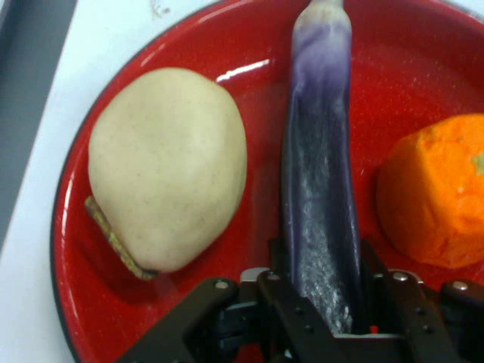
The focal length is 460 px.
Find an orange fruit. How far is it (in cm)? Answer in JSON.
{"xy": [435, 189], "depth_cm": 17.4}
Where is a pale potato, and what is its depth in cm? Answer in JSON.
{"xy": [166, 167], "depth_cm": 18.3}
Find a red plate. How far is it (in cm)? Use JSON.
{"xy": [249, 91], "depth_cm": 25.9}
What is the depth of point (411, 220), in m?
0.19
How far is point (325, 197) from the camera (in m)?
0.18
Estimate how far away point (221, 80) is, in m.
0.26
